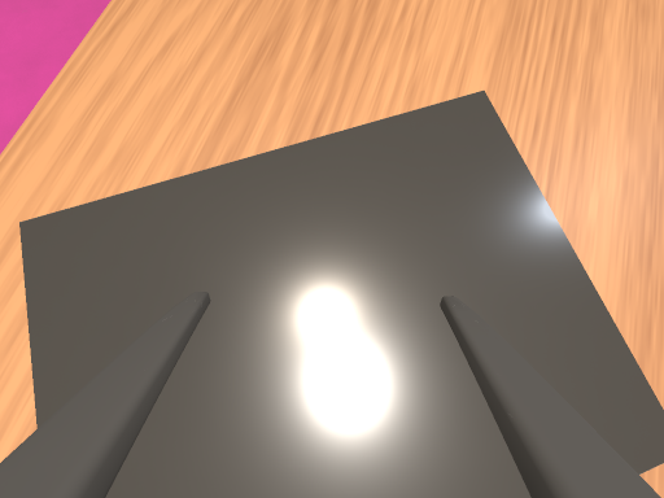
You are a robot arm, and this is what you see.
remaining TCP advance to point (349, 12) ... 17 cm
shift to point the jaws at the box seen at (333, 315) ... right: 0 cm / down: 1 cm
point (525, 8) horizontal side vs hand ... right
lateral and vertical TCP move to point (349, 12) ... right: 2 cm / up: 12 cm
